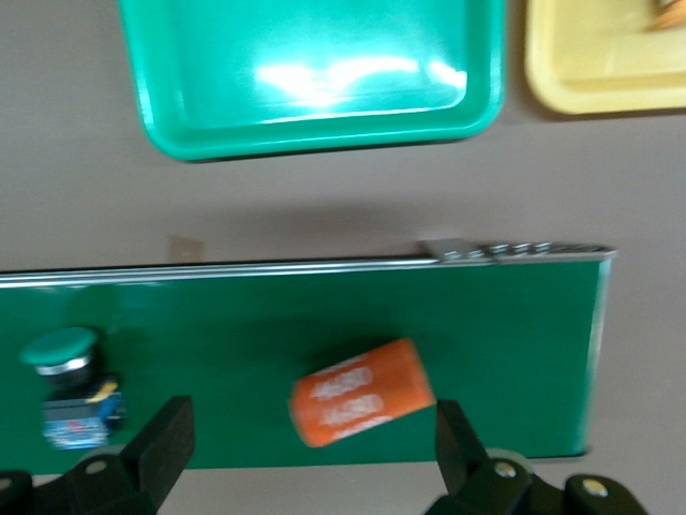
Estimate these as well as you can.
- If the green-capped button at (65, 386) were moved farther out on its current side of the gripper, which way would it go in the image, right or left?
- Left
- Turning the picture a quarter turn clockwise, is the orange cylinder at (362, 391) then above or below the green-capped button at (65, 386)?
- Below
